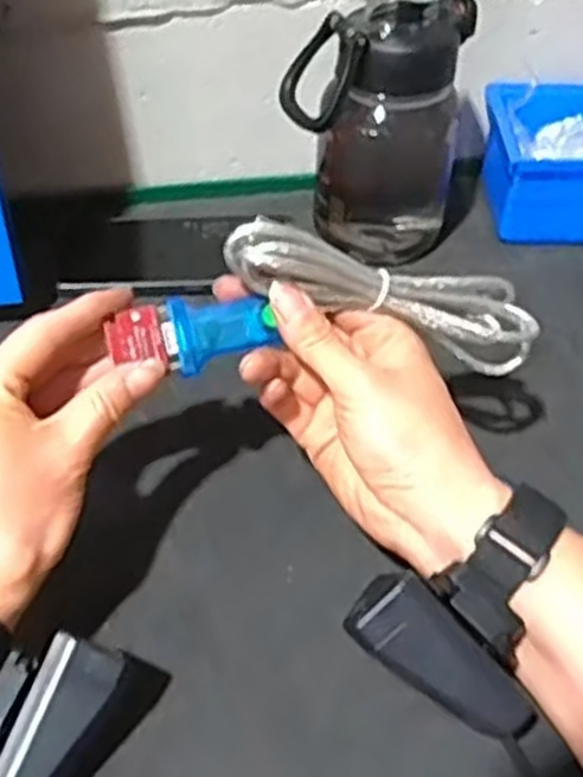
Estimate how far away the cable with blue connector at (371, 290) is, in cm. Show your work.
Edges: (228, 235), (535, 342)
True size ~ 14.4 cm
Apparent size = sqrt((535 - 228)**2 + (342 - 235)**2) = 325 px
Focal length ~ 900 px
Depth = focal length * true size / apparent size = 900 * 14.4 / 325 = 39.9 cm
